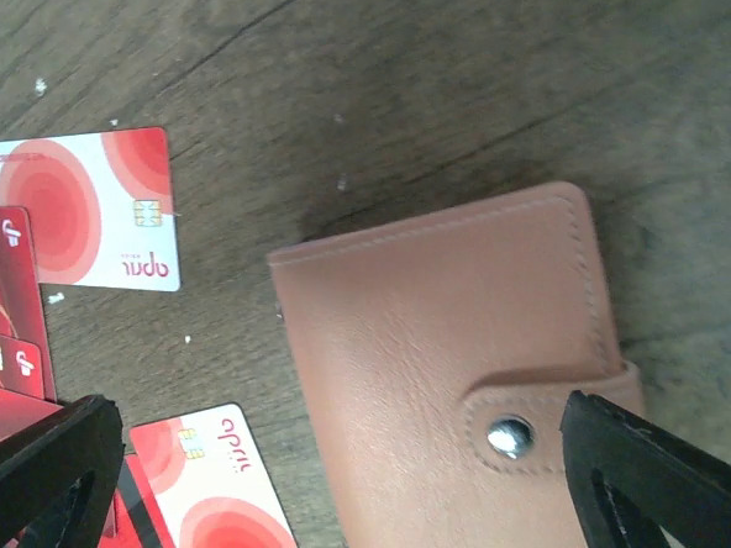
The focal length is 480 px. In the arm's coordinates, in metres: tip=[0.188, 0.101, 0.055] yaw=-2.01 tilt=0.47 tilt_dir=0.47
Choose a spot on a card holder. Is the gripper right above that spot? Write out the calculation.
Card holder: pixel (447, 328)
Where the gripper would land: (382, 373)
Error right in the picture ~ 0.015 m
Error up in the picture ~ 0.013 m
Picture right, in the arm's axes = (cos(yaw), sin(yaw)) = (cos(-2.01), sin(-2.01)) = (-0.425, -0.905)
Picture up, in the arm's axes = (-sin(yaw), cos(yaw)) = (0.905, -0.425)
Move = error right * picture right + error up * picture up = 0.015 * (-0.425, -0.905) + 0.013 * (0.905, -0.425) = (0.005, -0.019) m
Goal = tip + move = (0.188, 0.101) + (0.005, -0.019) = (0.193, 0.082) m
Length of the move = sqrt(0.005**2 + (-0.019)**2) = 0.01965 m
Lined up (within 0.02 m)? 0.01965 < 0.02, so yes
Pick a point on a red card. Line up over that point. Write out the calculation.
Red card: pixel (3, 362)
Where the gripper would land: (382, 373)
Error right in the picture ~ -0.169 m
Error up in the picture ~ -0.028 m (measured parallel to the ground, though from here the point appears above the landing spot)
Picture right, in the arm's axes = (cos(yaw), sin(yaw)) = (cos(-2.01), sin(-2.01)) = (-0.425, -0.905)
Picture up, in the arm's axes = (-sin(yaw), cos(yaw)) = (0.905, -0.425)
Move = error right * picture right + error up * picture up = -0.169 * (-0.425, -0.905) + (-0.028) * (0.905, -0.425) = (0.046, 0.165) m
Goal = tip + move = (0.188, 0.101) + (0.046, 0.165) = (0.234, 0.266) m
Length of the move = sqrt(0.046**2 + 0.165**2) = 0.171 m
Lined up before moving (within 0.02 m)? 0.171 >= 0.02, so no
